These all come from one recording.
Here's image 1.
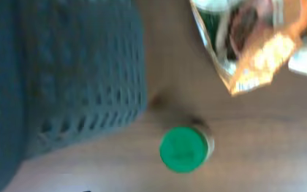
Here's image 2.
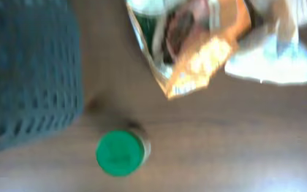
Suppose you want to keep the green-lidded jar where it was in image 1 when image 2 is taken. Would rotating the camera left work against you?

no

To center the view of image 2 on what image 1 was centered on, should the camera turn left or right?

left

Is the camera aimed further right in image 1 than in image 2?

no

